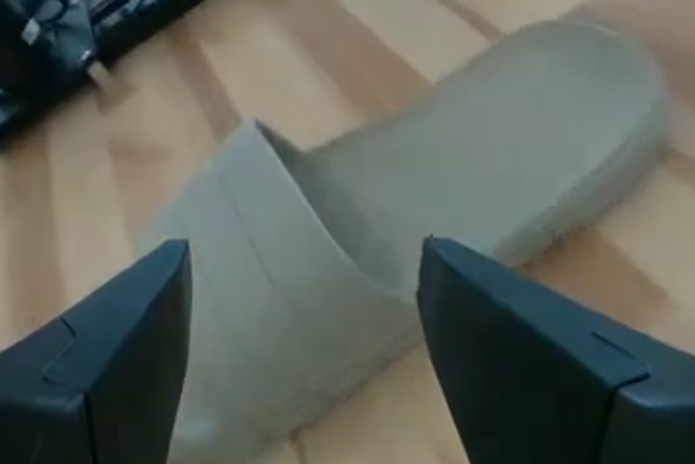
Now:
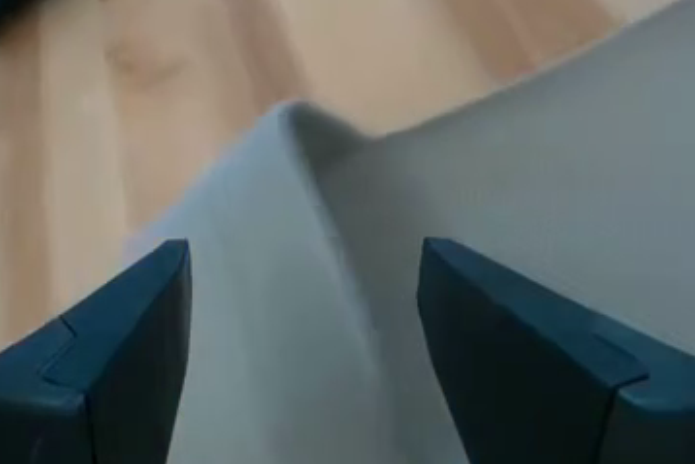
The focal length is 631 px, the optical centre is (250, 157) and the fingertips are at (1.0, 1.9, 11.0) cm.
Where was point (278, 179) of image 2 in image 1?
[264, 177]
